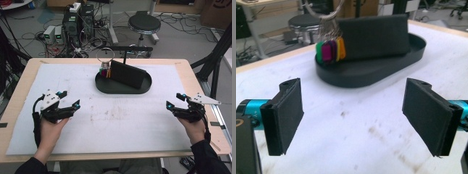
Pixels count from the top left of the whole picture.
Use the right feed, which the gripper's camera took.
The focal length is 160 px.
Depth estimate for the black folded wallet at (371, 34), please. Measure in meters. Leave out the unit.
0.378

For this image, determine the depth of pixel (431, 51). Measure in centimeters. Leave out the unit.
43.4

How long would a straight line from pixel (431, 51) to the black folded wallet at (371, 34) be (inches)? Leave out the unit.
6.9

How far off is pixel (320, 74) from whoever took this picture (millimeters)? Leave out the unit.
312

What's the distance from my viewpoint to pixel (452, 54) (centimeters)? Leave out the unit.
41.6

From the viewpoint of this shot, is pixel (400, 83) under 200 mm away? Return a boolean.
false

